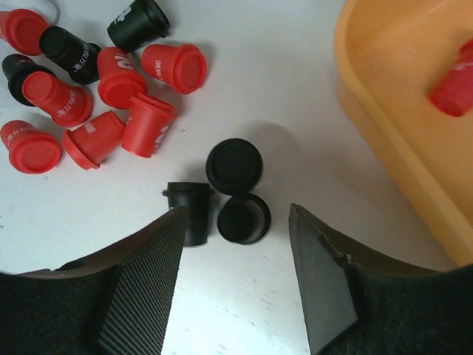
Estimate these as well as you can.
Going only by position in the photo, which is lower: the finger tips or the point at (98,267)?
The point at (98,267).
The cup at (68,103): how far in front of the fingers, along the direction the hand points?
Approx. 4.3in.
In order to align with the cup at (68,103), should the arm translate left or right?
Left.
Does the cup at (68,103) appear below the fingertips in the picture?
No.
